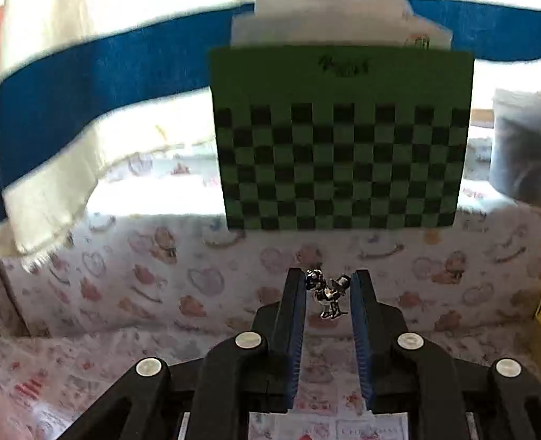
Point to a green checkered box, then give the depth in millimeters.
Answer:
(342, 137), 201 millimeters

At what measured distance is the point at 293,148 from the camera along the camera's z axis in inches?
8.26

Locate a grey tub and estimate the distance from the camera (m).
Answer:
[530,148], 0.220 m

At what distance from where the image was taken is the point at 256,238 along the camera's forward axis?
27.4 centimetres

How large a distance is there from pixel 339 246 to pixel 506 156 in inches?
7.27

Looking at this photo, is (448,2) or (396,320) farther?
(448,2)

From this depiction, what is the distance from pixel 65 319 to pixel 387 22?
1.628ft

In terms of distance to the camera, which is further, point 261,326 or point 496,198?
point 496,198

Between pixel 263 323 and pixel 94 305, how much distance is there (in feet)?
1.107

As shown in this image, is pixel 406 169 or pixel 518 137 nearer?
pixel 406 169

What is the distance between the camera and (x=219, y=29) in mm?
212

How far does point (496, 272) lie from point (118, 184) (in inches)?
16.55

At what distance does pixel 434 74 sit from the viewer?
0.559ft

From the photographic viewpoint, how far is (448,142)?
191 mm

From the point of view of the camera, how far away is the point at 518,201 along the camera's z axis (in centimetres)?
24.2

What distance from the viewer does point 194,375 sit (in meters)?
0.079

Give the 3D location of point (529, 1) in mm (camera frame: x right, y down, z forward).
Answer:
(220, -192, 168)

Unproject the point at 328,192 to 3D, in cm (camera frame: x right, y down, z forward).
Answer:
(4.0, -1.9, 22.2)

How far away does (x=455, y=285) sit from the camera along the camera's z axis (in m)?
0.271
